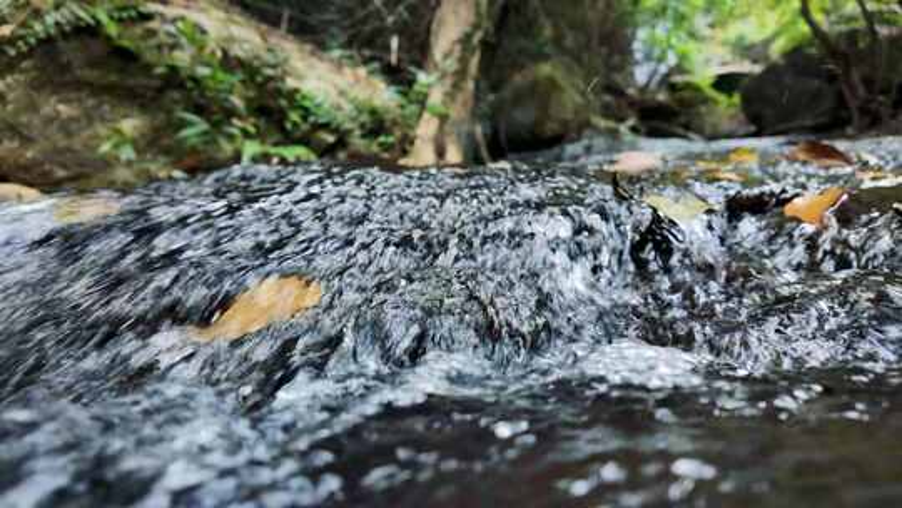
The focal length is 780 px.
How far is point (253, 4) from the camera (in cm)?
468.8
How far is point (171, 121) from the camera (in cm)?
319.5
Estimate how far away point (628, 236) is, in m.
1.896
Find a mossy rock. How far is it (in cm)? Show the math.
Position in the image: (542, 107)
Edge pixels: (496, 134), (580, 84)
Size in the image = sqrt((580 - 496)**2 + (134 - 84)**2) = 98 px
Actual size ~ 60.0 cm
Distance from the camera = focal length * actual size / size in the image = 780 * 60.0 / 98 = 477.6 cm
